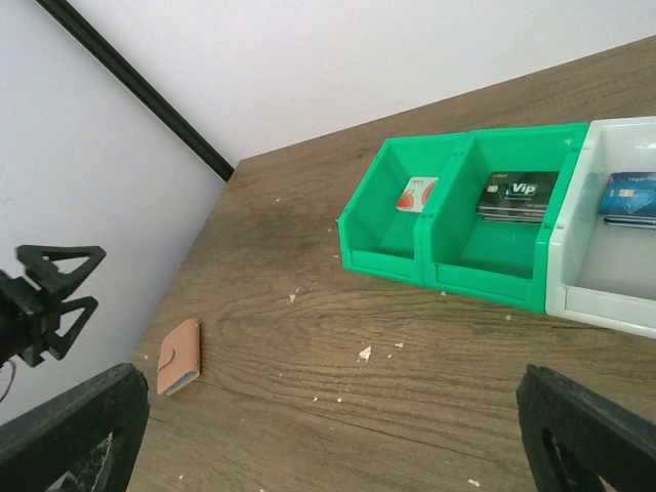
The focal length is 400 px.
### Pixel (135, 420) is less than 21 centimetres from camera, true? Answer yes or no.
yes

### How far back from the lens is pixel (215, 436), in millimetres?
512 millimetres

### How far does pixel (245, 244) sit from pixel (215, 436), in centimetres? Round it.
34 centimetres

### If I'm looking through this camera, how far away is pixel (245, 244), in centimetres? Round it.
74 centimetres

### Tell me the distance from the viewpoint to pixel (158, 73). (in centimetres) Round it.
82 centimetres

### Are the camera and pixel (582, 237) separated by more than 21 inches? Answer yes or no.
no

